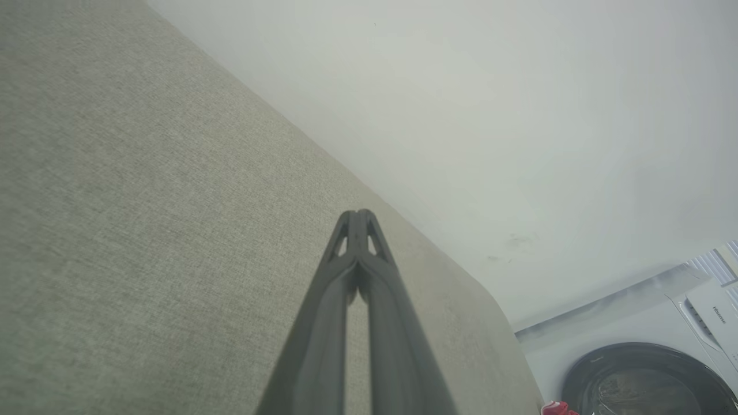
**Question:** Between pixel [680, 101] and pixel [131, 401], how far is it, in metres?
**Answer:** 1.032

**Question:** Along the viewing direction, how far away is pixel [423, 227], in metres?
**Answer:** 0.820

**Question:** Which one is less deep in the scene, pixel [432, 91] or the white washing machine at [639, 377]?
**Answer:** pixel [432, 91]

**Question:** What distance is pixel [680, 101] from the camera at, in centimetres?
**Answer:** 63.0

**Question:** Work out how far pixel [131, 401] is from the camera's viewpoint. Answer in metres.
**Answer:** 0.124

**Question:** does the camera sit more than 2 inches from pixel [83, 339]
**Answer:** yes

